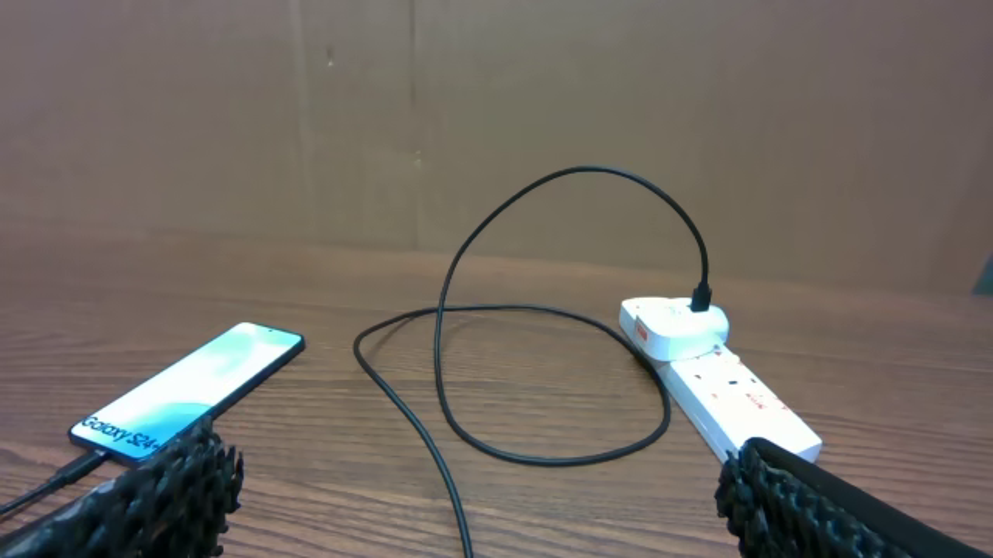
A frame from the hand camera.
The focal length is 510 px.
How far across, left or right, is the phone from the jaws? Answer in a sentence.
Seen from the wrist camera, the phone is offset from the fingertips by 0.218 m left.
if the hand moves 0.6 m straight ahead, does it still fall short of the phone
no
